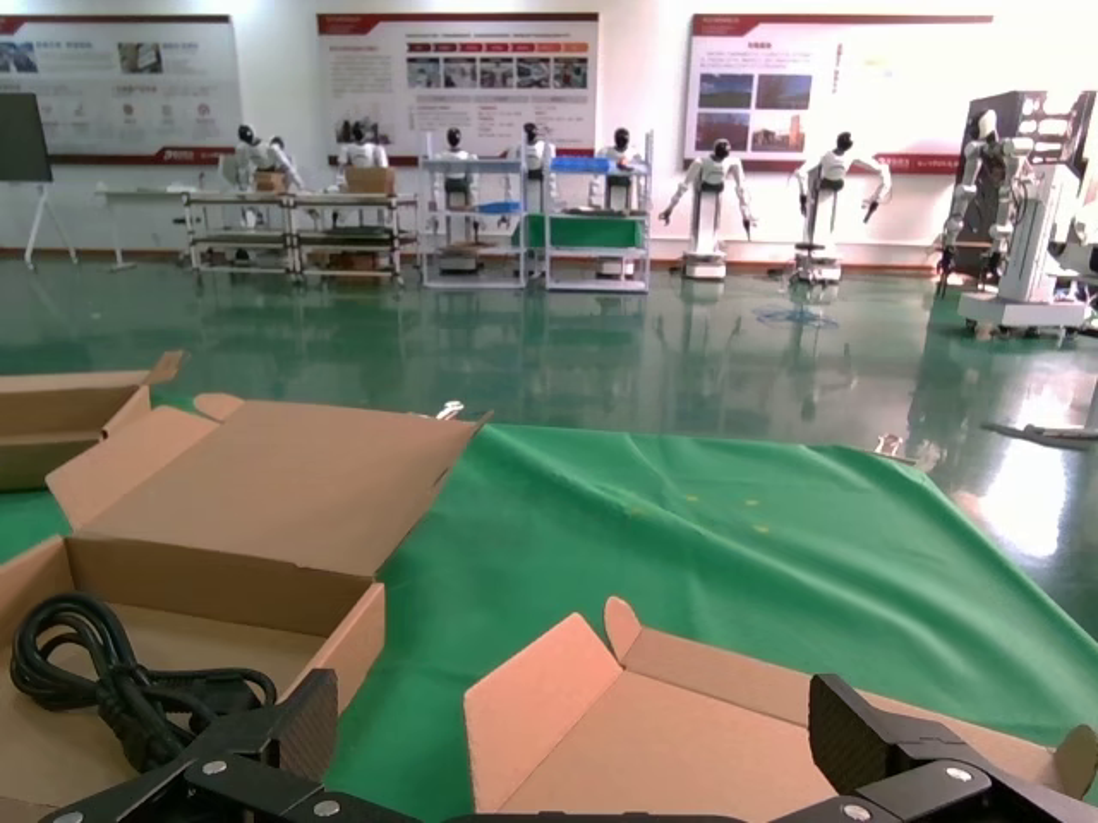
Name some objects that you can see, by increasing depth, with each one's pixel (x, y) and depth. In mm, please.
- black power cable: [153, 714], 338 mm
- open cardboard box: [654, 720], 378 mm
- open cardboard box: [242, 534], 470 mm
- small brown cardboard box: [45, 420], 770 mm
- white humanoid robot: [1037, 206], 3809 mm
- white humanoid robot: [820, 180], 4643 mm
- white humanoid robot: [705, 177], 4702 mm
- white humanoid robot: [620, 191], 4864 mm
- white humanoid robot: [539, 182], 4953 mm
- small brown cardboard box: [359, 180], 5019 mm
- wall poster board: [781, 90], 5121 mm
- white metal workbench: [388, 239], 5148 mm
- white humanoid robot: [453, 189], 5184 mm
- white humanoid robot: [362, 151], 5283 mm
- small brown cardboard box: [271, 182], 5299 mm
- white humanoid robot: [253, 155], 5424 mm
- wall poster board: [405, 76], 5430 mm
- wall poster board: [138, 90], 5580 mm

